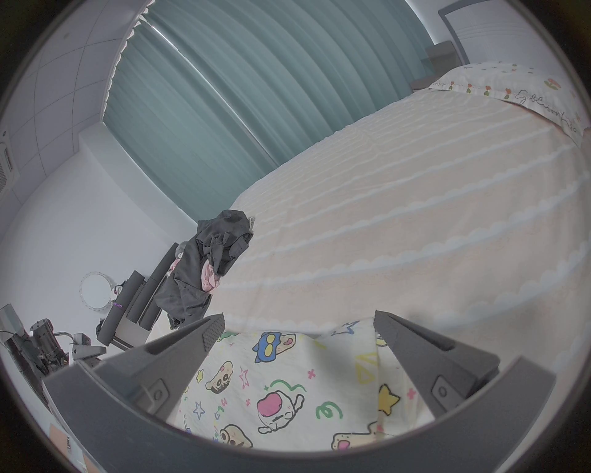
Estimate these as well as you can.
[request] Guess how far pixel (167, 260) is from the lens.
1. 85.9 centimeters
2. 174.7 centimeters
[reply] 2
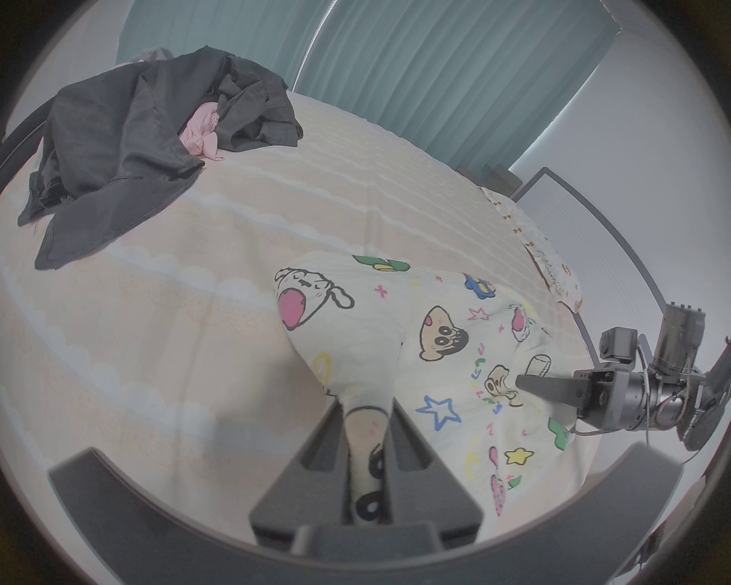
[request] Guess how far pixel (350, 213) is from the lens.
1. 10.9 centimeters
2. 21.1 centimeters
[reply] 2
